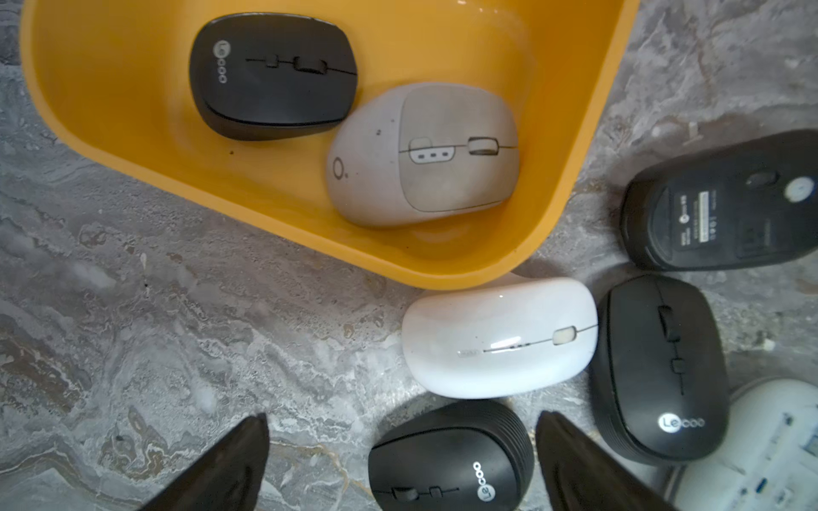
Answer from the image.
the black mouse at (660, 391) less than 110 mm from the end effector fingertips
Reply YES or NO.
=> NO
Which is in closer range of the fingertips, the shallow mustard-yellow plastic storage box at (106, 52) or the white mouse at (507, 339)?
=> The white mouse
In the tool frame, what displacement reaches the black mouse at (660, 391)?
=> 133 mm right, then 34 mm down, then 40 mm forward
